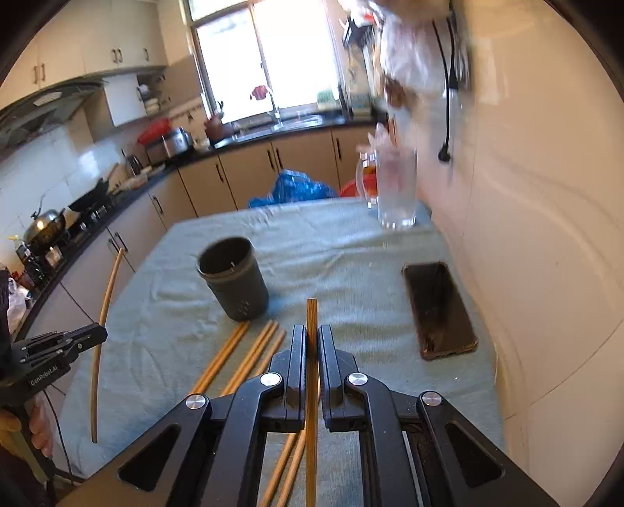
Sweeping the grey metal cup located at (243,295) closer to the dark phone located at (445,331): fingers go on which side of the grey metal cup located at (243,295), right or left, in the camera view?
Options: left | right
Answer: left
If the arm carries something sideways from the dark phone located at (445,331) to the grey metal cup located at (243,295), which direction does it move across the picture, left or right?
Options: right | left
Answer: left
